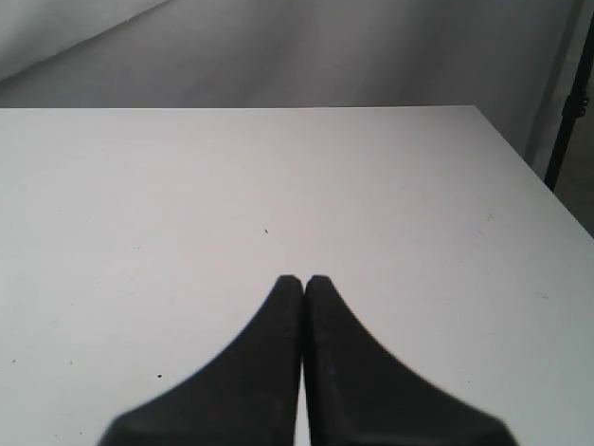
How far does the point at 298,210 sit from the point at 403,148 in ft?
0.614

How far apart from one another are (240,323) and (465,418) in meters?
0.300

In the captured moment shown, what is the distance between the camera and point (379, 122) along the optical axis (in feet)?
2.069

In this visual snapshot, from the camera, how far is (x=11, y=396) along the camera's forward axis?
298 mm

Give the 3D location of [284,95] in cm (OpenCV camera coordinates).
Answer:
(-2.0, -21.1, 76.5)

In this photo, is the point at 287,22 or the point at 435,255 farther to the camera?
the point at 287,22

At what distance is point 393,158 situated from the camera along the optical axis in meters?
0.551

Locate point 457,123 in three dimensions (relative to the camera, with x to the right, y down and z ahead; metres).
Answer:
(0.217, -0.135, 0.632)

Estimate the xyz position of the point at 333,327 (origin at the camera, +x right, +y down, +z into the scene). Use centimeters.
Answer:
(0.7, 2.0, 8.9)

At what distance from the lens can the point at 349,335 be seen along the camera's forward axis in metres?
0.086

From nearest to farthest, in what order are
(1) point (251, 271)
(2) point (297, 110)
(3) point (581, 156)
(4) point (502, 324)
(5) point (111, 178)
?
1. (4) point (502, 324)
2. (1) point (251, 271)
3. (5) point (111, 178)
4. (2) point (297, 110)
5. (3) point (581, 156)

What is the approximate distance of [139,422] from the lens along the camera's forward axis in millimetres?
55

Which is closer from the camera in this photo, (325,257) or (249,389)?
(249,389)

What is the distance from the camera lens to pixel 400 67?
741 mm

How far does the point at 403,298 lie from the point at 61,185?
0.367 metres

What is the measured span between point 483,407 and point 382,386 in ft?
0.877

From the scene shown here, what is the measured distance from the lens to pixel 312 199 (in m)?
0.479

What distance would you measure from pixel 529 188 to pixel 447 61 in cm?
32.1

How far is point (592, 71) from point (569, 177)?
0.197m

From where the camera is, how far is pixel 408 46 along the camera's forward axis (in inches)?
28.49

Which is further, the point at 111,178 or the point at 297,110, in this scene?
the point at 297,110

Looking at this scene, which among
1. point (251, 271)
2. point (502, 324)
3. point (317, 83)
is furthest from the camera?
point (317, 83)

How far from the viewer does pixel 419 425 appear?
0.182 feet
